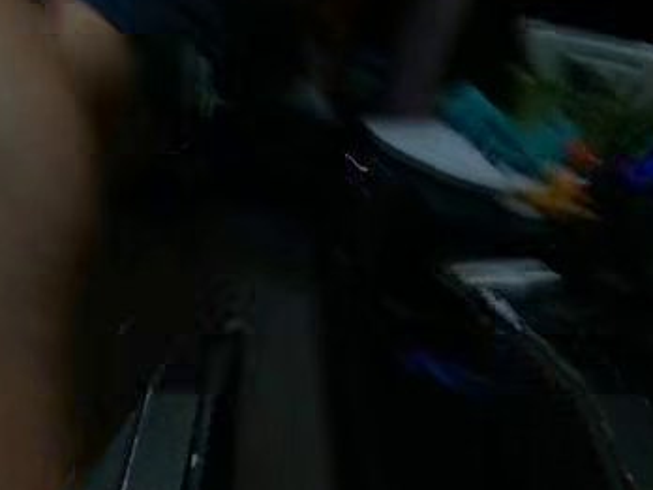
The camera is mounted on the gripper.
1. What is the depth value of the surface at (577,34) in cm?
I'd say 90.9 cm.
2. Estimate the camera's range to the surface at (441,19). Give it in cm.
Somewhere near 98.7 cm.
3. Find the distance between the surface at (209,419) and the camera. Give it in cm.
I'd estimate 8.4 cm.
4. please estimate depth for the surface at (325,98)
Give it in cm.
Close to 91.9 cm.
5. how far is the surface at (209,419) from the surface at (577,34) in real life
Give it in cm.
Straight line: 92.1 cm.
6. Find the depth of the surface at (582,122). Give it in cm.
That's 96.3 cm.
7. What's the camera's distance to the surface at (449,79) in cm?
Close to 104.3 cm.
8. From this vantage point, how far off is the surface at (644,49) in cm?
Estimated at 88.0 cm.
